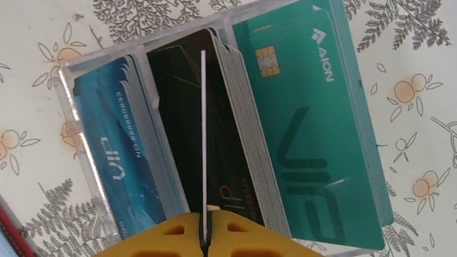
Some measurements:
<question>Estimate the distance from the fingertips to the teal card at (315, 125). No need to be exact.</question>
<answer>2 inches</answer>
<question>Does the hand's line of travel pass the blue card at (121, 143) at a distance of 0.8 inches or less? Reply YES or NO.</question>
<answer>NO</answer>
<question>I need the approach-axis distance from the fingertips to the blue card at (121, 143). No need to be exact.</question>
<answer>2 inches</answer>
